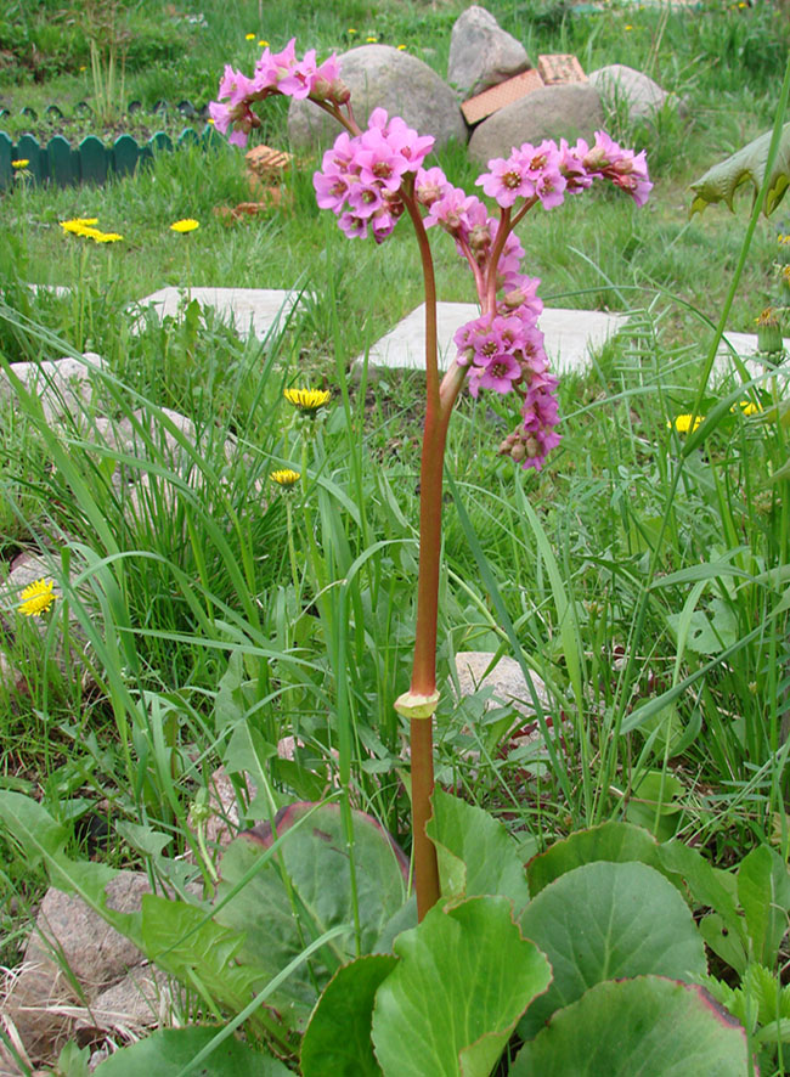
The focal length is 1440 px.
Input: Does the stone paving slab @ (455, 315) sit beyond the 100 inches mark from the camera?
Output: no
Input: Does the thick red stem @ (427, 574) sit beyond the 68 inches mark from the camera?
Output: no
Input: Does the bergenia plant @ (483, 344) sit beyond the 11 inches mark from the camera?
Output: yes
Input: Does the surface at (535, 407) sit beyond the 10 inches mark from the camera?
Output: yes
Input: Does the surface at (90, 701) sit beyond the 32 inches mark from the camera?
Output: yes
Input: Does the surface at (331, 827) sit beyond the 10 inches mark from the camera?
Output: yes
